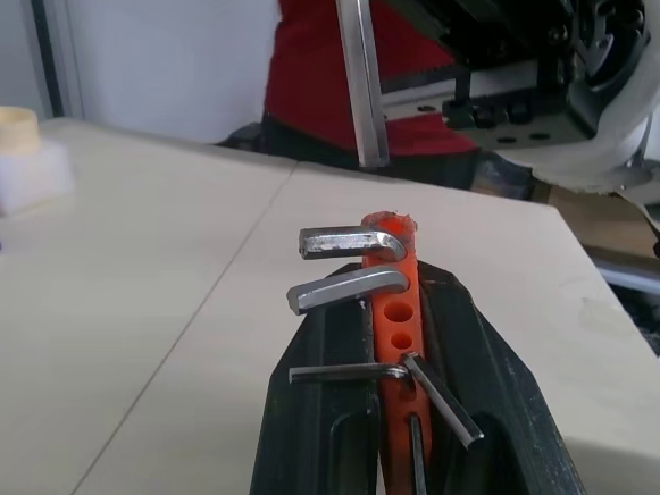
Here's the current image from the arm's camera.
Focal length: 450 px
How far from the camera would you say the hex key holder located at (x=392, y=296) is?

2.9in

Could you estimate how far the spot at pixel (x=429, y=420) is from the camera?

2.5in

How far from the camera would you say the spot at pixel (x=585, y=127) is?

5.0in

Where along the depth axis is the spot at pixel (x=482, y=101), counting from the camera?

5.0in

